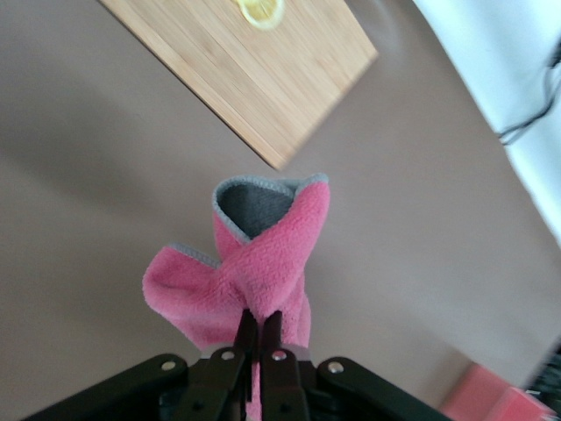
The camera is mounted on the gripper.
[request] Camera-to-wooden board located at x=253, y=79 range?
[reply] Around 0.458 metres
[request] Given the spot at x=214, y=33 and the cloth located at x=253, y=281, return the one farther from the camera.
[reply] The spot at x=214, y=33
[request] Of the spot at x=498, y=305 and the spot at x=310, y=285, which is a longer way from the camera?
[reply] The spot at x=498, y=305
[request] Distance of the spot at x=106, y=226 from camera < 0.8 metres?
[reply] Yes
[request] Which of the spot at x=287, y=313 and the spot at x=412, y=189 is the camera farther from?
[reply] The spot at x=412, y=189
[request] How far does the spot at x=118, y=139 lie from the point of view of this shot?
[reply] Around 0.423 metres
